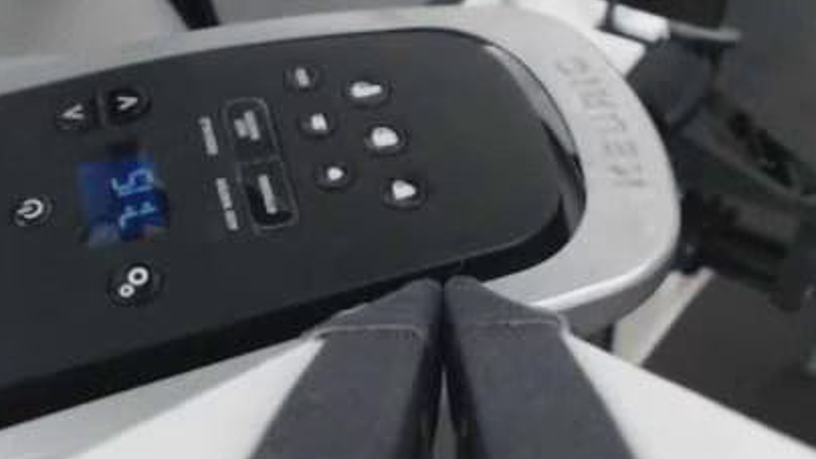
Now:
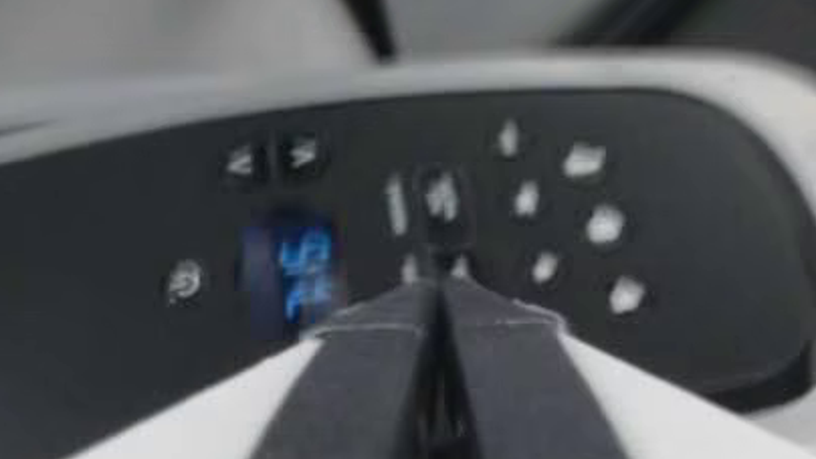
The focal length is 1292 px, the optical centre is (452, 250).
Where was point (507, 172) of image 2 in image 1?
[303, 101]
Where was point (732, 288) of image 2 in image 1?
[492, 175]
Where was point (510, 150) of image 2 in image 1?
[304, 83]
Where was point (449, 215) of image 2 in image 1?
[253, 136]
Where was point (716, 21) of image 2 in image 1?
hidden
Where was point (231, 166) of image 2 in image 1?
[65, 113]
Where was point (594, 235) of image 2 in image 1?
[377, 143]
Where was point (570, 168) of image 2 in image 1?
[355, 93]
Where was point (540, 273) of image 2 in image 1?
[332, 176]
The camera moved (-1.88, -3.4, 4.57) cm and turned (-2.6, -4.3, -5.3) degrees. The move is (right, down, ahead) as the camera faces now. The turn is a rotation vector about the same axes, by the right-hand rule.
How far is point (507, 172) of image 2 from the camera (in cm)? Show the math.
Same point in image 1: (303, 101)
Lens distortion: small
With the camera's turn undone = (303, 101) rotated by (2.6, 4.3, 5.3) degrees = (417, 34)
Parallax in y = 34 - 172 = -138 px
Pixels from centre = 34 - 250 = -216 px
Depth = (focal length * move down - pixels from centre * move ahead) / parallax = (1292 * (-3.4) - (-216) * 4.57) / (-138) = (-4392.8 - (-987.12)) / (-138) = -3405.68 / (-138) = 24.7 cm
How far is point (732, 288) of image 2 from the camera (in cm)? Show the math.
Same point in image 1: (492, 175)
Lens distortion: small
With the camera's turn undone = (492, 175) rotated by (2.6, 4.3, 5.3) degrees = (599, 124)
Parallax in y = 124 - 288 = -164 px
Pixels from centre = 124 - 250 = -126 px
Depth = (focal length * move down - pixels from centre * move ahead) / parallax = (1292 * (-3.4) - (-126) * 4.57) / (-164) = (-4392.8 - (-575.82)) / (-164) = -3816.98 / (-164) = 23.3 cm
